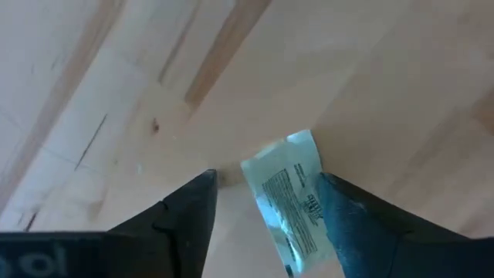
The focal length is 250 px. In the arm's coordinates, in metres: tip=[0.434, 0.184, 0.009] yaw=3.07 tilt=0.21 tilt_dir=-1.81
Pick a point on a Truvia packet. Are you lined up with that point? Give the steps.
Truvia packet: pixel (283, 169)
Spot straight below the gripper: (270, 181)
Offset right in the image ≈ 0.006 m
Offset up in the image ≈ 0.006 m
Image right, in the arm's axes = (cos(yaw), sin(yaw)) = (cos(3.07), sin(3.07)) = (-0.997, 0.072)
Image up, in the arm's axes = (-sin(yaw), cos(yaw)) = (-0.072, -0.997)
Move = offset right × image right + offset up × image up = 0.006 × (-0.997, 0.072) + 0.006 × (-0.072, -0.997) = (-0.006, -0.006) m
New position = tip + move = (0.434, 0.184) + (-0.006, -0.006) = (0.428, 0.178) m
Distance to move = √((-0.006)² + (-0.006)²) = 0.008 m
Lined up (within 0.02 m)? 0.008 < 0.02, so yes
